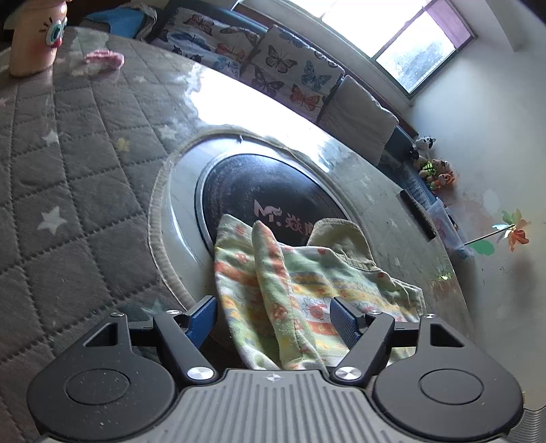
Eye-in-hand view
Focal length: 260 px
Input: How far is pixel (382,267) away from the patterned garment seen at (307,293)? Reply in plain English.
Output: The segment joining pixel (382,267) and the patterned garment seen at (307,293) has a length of 198mm.
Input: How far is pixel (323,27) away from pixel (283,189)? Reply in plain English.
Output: The segment joining pixel (323,27) and pixel (283,189) has a length of 2461mm.
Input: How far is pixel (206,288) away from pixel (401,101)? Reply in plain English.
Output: The segment joining pixel (206,288) and pixel (401,101) has a length of 3083mm.
